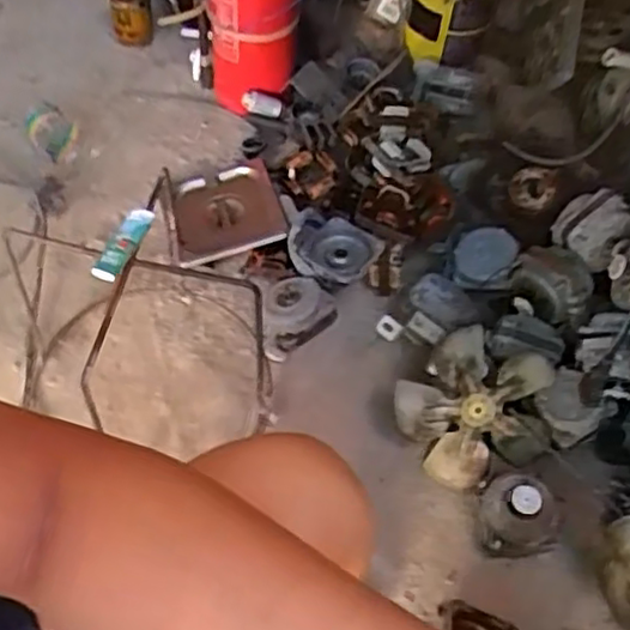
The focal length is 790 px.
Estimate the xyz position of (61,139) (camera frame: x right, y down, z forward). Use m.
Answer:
(-0.359, -0.248, 1.110)

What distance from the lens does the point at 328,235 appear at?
1.008 metres

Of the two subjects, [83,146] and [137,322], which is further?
[83,146]

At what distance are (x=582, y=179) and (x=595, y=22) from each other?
1.265 feet

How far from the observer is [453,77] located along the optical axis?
116.5 centimetres

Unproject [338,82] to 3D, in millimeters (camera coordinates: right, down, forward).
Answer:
(37, -374, 1271)

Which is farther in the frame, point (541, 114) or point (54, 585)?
point (541, 114)

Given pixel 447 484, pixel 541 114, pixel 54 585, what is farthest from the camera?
pixel 541 114

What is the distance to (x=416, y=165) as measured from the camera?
1040mm

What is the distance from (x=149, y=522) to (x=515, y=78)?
107.0 centimetres

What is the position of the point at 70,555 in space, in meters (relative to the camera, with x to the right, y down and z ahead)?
(-0.097, 0.095, 0.307)

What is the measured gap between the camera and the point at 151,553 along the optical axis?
11.80 inches

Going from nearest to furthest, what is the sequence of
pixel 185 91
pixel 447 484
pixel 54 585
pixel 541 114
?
pixel 54 585
pixel 447 484
pixel 541 114
pixel 185 91

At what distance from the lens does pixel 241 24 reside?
106.7 cm

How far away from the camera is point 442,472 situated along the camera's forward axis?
89.1 centimetres

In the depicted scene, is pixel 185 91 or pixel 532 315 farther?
pixel 185 91

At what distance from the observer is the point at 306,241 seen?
3.321 ft

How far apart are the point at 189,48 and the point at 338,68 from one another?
9.56 inches

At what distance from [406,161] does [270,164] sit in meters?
0.240

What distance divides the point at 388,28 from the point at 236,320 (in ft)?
2.036

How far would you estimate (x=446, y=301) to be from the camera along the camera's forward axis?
951 mm

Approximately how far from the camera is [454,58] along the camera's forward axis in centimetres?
126.6

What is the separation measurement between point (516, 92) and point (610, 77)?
0.447 feet
